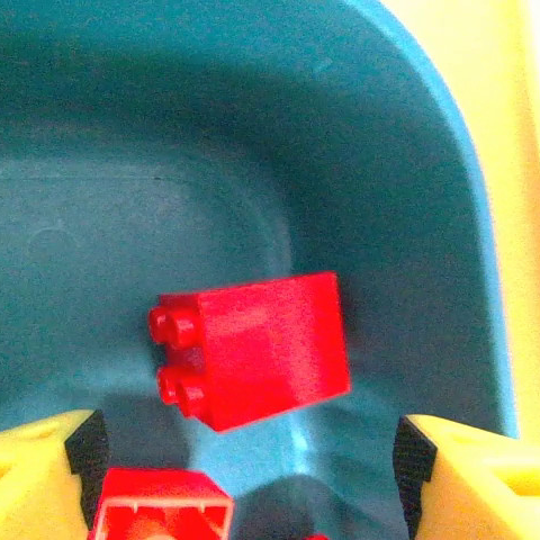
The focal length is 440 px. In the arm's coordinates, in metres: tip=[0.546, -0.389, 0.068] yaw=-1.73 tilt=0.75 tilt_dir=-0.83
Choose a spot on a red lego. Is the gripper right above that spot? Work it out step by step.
Red lego: at (253, 350)
Going straight down, the gripper lands at: (234, 427)
Offset right in the image ~ 0.004 m
Offset up in the image ~ 0.018 m
Image right, in the arm's axes = (cos(yaw), sin(yaw)) = (cos(-1.73), sin(-1.73)) = (-0.159, -0.987)
Image up, in the arm's axes = (-sin(yaw), cos(yaw)) = (0.987, -0.159)
Move = offset right * image right + offset up * image up = 0.004 * (-0.159, -0.987) + 0.018 * (0.987, -0.159) = (0.017, -0.007) m
Target = tip + move = (0.546, -0.389) + (0.017, -0.007) = (0.563, -0.396) m
Length of the move = sqrt(0.017**2 + (-0.007)**2) = 0.018 m
Lined up (within 0.02 m)? 0.018 < 0.02, so yes
